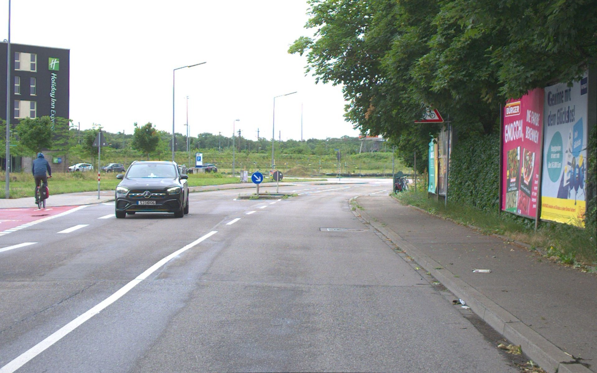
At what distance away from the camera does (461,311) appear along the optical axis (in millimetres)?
11098

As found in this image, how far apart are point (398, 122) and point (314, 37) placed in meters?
3.58

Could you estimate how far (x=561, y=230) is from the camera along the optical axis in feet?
59.8

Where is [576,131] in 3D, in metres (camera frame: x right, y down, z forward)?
(4.89, -0.89, 18.63)

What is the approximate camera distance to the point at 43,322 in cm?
982

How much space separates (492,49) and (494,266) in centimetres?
383

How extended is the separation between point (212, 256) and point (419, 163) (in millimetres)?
37817

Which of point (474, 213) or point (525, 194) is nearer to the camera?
point (525, 194)

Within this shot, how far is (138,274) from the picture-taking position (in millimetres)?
13915

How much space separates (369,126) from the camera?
104 feet

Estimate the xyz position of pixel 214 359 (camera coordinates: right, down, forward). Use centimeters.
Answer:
(-64, 136, 824)

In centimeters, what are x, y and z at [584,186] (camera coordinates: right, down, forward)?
(478, 7, 1770)

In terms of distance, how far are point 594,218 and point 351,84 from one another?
1733cm

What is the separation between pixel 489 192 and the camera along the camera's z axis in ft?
87.0

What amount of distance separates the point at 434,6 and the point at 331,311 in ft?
31.5

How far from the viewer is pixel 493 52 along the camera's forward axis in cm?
1694

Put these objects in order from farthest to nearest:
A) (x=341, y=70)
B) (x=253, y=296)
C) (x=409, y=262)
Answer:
(x=341, y=70), (x=409, y=262), (x=253, y=296)

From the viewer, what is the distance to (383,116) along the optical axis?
104 ft

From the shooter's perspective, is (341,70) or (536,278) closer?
(536,278)

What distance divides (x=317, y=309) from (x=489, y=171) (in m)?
17.1

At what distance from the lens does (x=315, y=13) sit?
95.6 ft

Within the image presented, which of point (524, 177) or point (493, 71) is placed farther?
point (524, 177)

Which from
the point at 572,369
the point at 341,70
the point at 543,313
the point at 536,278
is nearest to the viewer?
the point at 572,369
